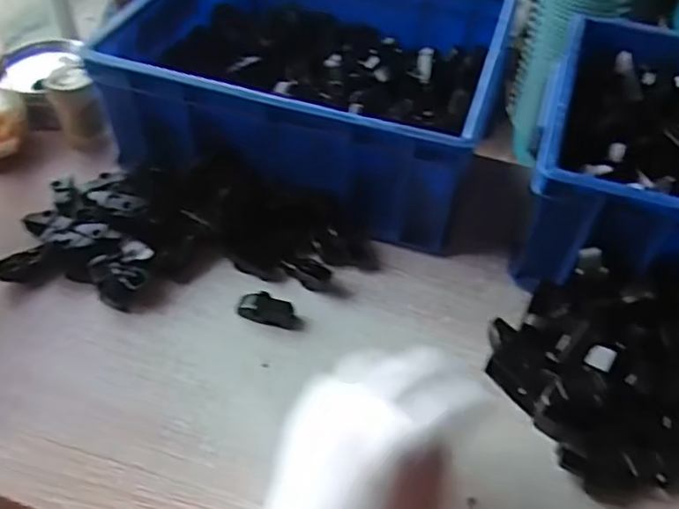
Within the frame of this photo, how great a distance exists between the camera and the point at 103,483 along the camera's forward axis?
0.396m

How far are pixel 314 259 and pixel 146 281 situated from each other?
138 millimetres

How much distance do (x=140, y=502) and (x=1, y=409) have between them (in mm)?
115

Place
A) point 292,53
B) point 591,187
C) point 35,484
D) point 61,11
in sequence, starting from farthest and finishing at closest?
point 61,11, point 292,53, point 591,187, point 35,484

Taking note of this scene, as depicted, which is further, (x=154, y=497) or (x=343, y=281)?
(x=343, y=281)

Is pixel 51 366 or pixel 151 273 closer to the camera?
pixel 51 366

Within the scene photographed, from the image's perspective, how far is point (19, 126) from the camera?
59.7 cm

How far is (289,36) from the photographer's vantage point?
64.3 centimetres

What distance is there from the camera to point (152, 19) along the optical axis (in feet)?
1.915

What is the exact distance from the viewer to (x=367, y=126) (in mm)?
457

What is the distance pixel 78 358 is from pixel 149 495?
0.113 metres

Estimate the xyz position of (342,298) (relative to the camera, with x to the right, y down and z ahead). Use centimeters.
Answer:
(0.2, 3.6, 49.7)

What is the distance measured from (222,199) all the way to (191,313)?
0.098 m

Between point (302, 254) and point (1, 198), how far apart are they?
0.999ft

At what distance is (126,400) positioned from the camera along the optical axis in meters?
0.431

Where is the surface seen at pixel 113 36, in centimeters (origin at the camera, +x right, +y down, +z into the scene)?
(-19.9, -19.2, 54.0)

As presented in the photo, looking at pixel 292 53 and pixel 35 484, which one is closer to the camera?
pixel 35 484

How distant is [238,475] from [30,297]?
0.227 m

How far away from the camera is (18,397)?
418mm

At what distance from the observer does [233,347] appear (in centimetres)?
46.4

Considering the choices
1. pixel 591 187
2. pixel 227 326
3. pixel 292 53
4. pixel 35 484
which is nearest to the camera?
pixel 35 484

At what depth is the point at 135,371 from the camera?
1.459 ft

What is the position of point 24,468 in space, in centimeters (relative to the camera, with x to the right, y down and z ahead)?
(-19.9, 13.5, 38.8)
